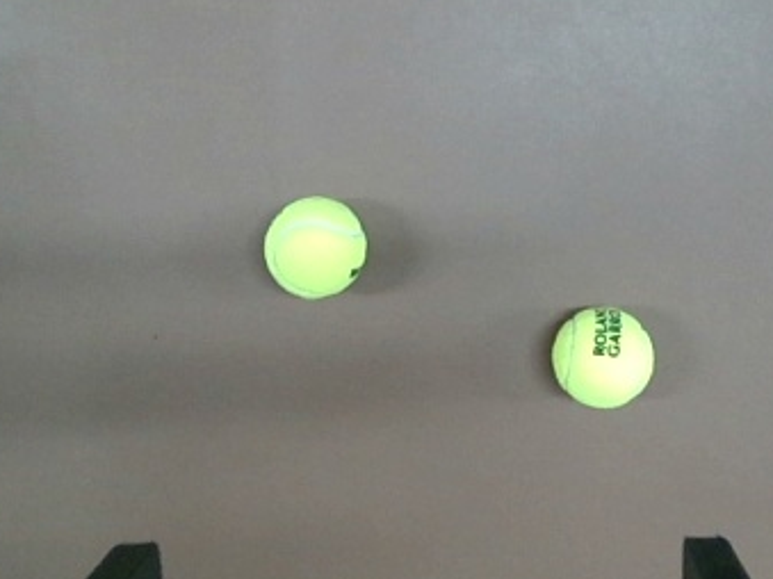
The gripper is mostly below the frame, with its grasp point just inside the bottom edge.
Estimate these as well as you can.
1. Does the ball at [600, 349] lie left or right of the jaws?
right
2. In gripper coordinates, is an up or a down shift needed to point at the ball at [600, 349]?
down
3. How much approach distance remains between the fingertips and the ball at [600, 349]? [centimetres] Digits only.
41.1
